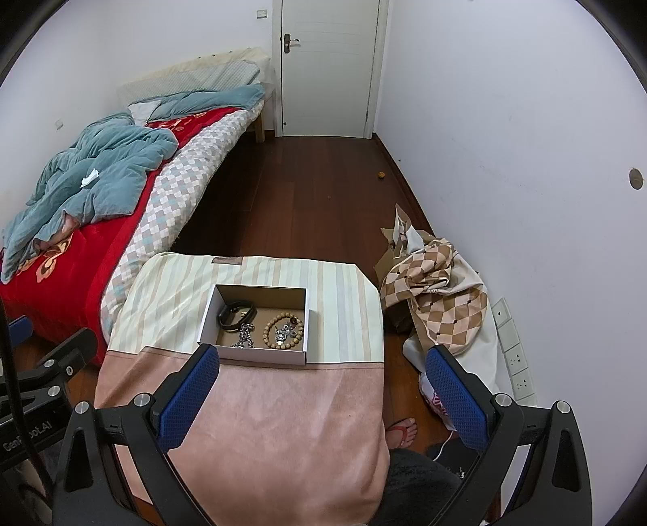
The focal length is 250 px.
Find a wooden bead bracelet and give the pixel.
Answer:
(283, 330)

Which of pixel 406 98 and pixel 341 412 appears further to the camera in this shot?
pixel 406 98

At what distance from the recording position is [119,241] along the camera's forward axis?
52.1cm

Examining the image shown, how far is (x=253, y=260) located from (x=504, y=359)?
2.761 feet

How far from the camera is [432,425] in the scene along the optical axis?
70.0 centimetres

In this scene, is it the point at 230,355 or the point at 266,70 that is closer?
the point at 230,355

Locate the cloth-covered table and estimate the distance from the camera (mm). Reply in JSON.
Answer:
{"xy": [275, 425], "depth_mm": 351}

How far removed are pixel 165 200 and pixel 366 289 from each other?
27.18 inches

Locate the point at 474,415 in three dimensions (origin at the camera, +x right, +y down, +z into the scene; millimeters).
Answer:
(53, 49, 65)

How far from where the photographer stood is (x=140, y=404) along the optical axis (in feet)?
0.200

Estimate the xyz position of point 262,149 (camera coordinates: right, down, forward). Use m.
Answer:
(-0.514, -1.086, 1.922)

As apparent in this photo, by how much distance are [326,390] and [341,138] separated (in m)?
2.304

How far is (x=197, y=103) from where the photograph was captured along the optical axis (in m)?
1.332

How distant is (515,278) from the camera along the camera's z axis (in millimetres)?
623

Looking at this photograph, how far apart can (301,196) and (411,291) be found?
3.233 feet

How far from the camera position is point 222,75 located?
144.3 cm

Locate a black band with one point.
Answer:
[237,314]

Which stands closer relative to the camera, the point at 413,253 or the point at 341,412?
the point at 341,412

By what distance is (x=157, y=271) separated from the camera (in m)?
0.522

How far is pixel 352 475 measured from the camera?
0.301m

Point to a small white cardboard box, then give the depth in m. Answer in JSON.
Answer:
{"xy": [210, 312], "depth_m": 0.414}

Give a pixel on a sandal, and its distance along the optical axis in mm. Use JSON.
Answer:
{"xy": [402, 431], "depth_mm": 660}
